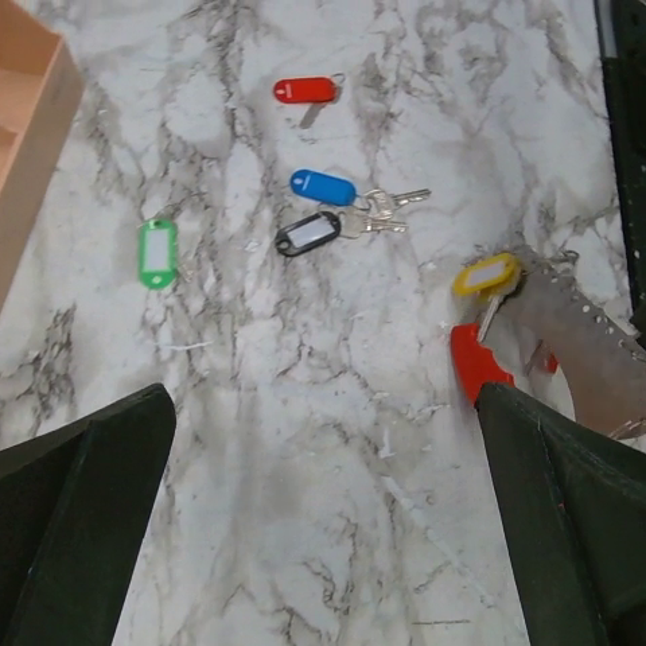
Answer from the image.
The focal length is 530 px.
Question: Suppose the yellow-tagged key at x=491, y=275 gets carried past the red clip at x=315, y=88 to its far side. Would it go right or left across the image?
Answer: left

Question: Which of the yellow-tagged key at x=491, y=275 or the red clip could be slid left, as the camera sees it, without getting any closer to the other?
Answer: the red clip

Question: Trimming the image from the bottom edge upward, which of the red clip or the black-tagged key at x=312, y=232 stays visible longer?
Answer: the red clip

